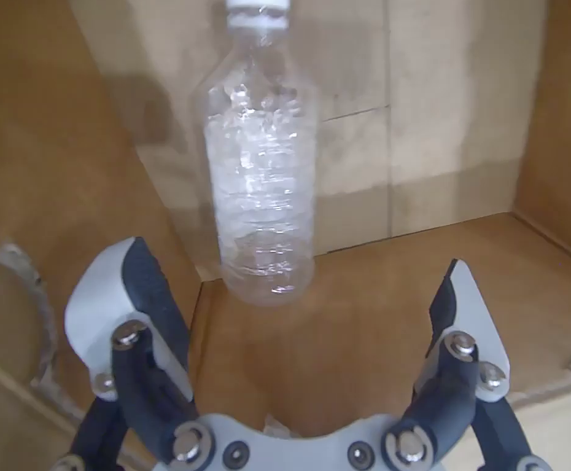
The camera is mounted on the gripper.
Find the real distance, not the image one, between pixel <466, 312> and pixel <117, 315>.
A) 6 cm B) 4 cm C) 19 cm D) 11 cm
D) 11 cm
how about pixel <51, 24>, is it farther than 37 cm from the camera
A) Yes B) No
B) No
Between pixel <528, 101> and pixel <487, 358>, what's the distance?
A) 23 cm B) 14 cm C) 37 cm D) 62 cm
A) 23 cm
